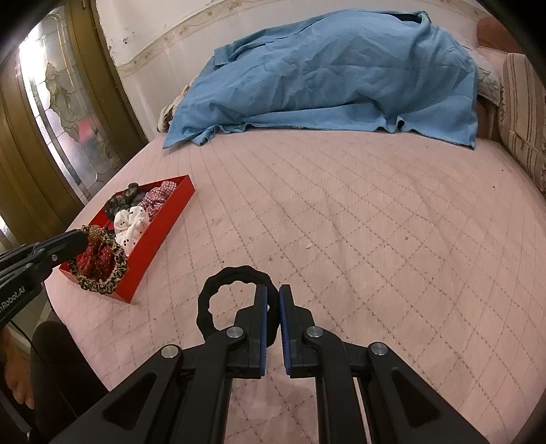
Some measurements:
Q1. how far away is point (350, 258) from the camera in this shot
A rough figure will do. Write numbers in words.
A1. twenty centimetres

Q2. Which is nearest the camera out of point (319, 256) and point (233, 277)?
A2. point (233, 277)

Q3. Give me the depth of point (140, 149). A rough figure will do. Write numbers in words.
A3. one hundred seven centimetres

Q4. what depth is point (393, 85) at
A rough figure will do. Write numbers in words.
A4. thirty-four centimetres

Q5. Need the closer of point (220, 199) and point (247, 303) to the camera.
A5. point (247, 303)

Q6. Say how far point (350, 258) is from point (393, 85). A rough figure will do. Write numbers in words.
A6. forty-six centimetres

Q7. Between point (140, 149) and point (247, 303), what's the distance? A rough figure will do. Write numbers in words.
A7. one hundred thirty-four centimetres

